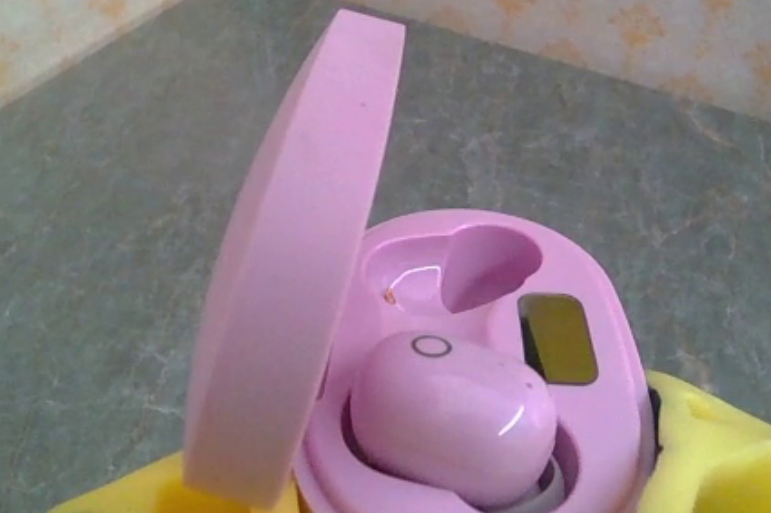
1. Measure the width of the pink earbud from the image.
Something like 14 mm.
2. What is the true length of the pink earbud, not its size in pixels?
Roughly 20 mm at its longest.
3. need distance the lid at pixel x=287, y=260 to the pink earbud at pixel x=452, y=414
Roughly 26 mm.
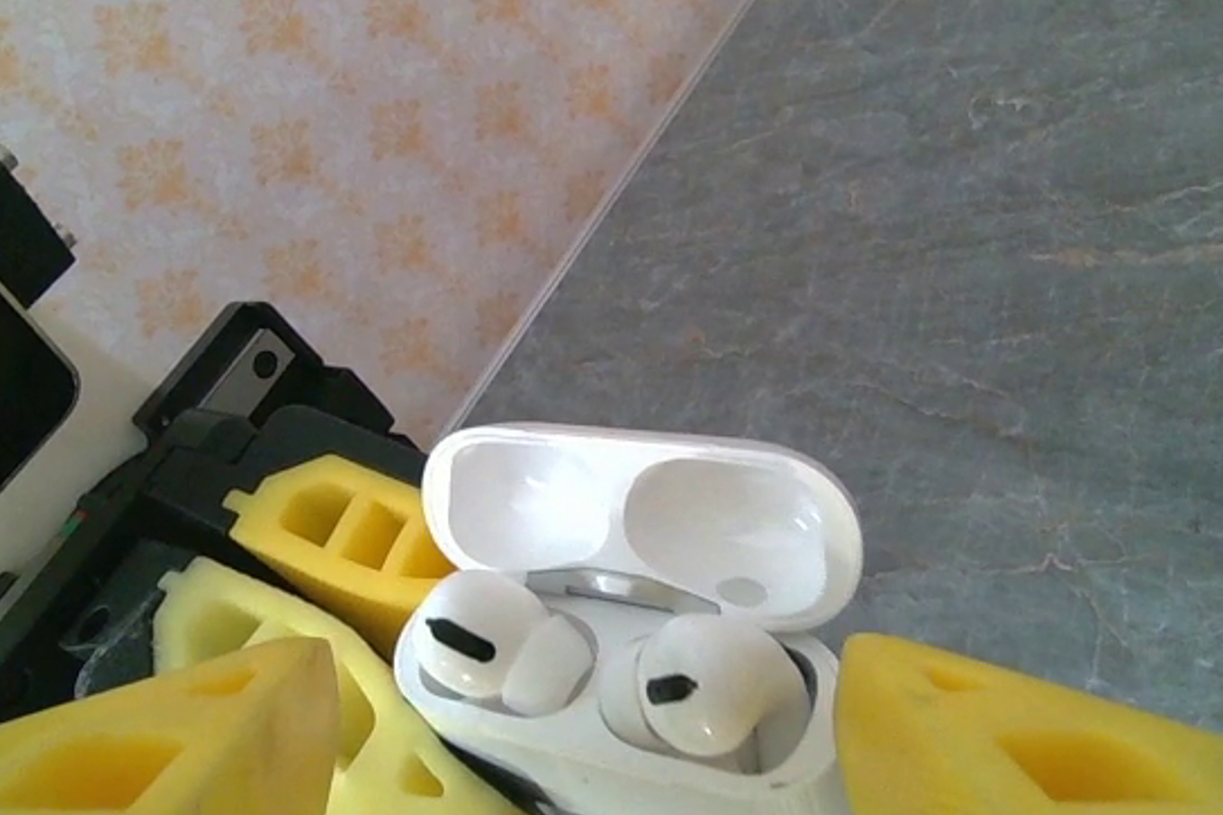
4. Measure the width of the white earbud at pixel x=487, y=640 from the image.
Something like 14 mm.
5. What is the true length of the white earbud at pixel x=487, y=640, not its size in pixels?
Roughly 22 mm at its longest.
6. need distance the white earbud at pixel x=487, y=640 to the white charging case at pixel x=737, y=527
Roughly 34 mm.
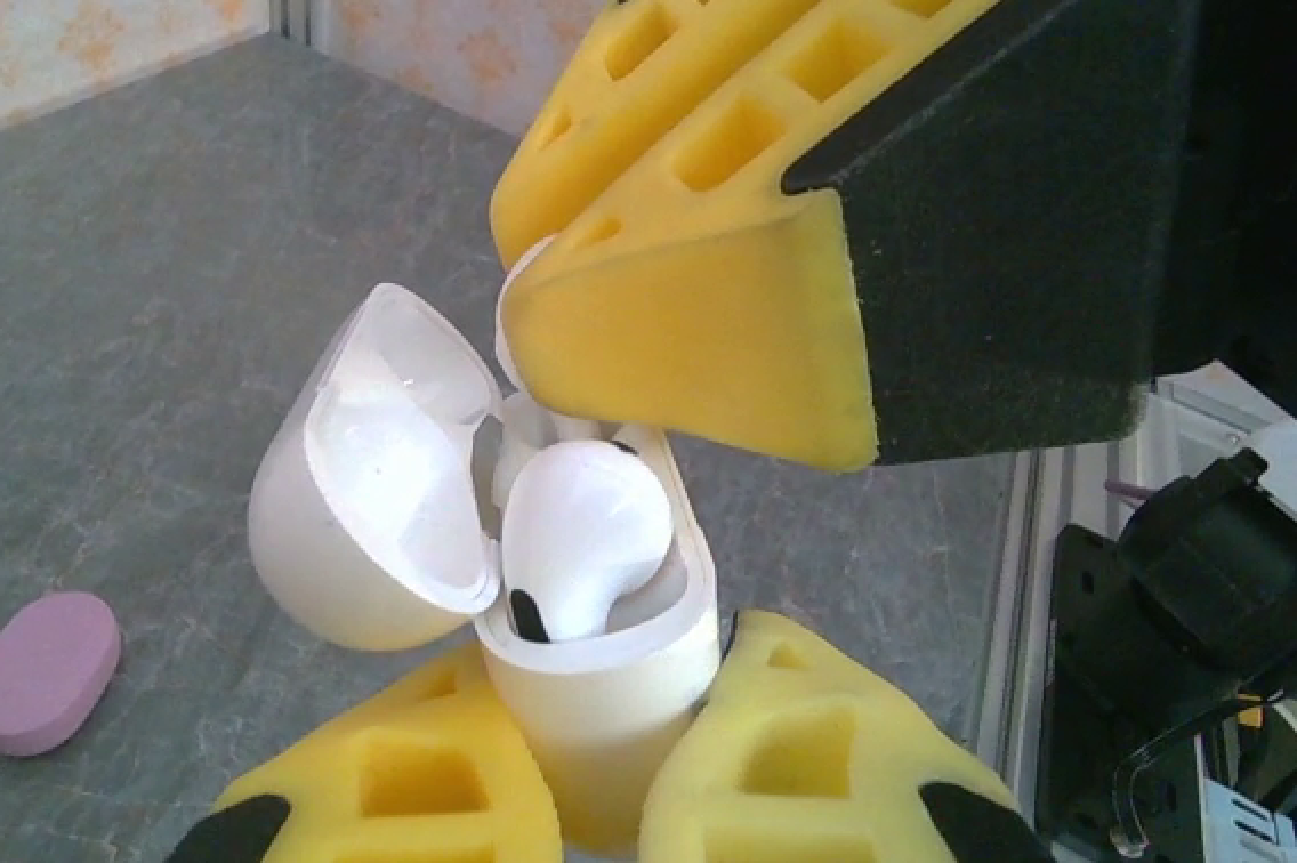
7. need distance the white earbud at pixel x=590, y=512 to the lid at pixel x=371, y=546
Roughly 18 mm.
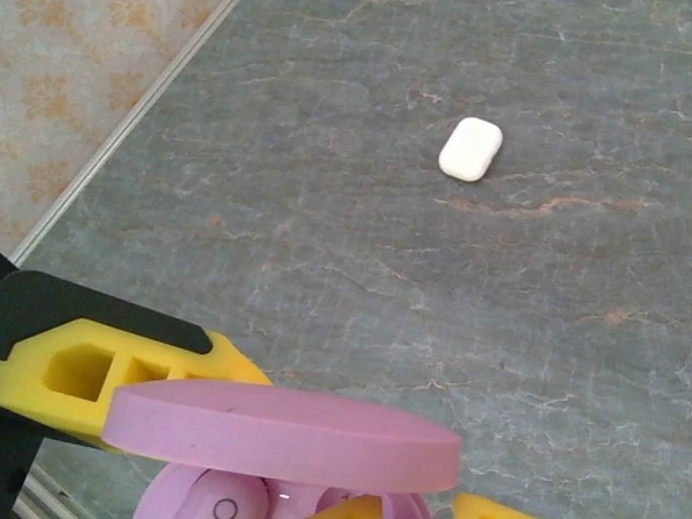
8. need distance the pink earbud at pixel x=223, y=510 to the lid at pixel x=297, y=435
Roughly 33 mm.
